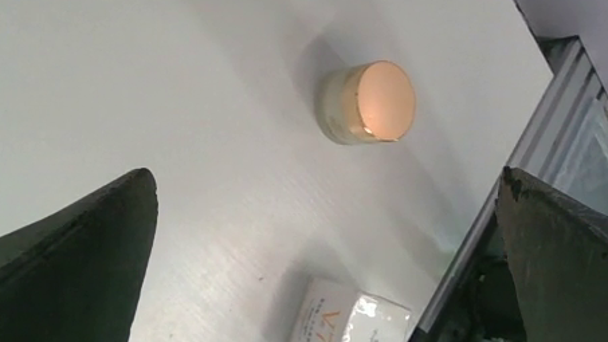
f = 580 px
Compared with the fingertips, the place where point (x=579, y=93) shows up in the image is higher.
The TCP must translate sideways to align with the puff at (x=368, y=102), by 2.6 cm right.
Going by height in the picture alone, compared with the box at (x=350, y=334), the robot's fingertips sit higher.
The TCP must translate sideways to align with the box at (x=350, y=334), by 1.4 cm right.
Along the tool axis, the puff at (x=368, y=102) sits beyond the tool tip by 16.7 cm.
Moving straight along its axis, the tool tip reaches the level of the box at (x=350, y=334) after 3.8 cm.
